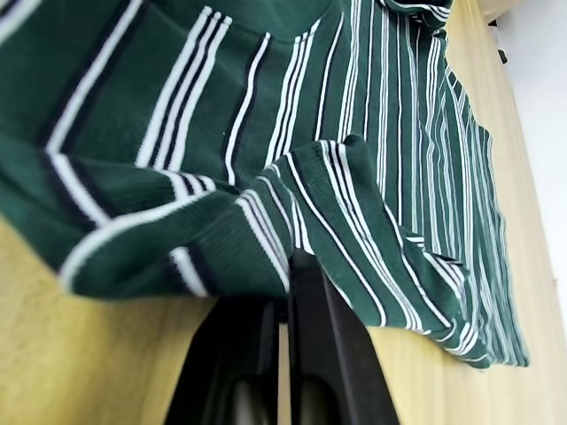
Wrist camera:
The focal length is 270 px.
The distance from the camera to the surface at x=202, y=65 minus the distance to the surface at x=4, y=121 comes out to 34 mm.
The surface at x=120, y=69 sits 85 mm from the camera.
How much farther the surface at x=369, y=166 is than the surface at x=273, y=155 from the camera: 39 mm.
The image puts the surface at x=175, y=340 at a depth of 80 mm.
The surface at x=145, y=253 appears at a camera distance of 76 mm.
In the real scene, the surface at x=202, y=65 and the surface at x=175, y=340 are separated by 95 mm, point to point.
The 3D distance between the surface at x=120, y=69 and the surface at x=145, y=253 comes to 59 mm.
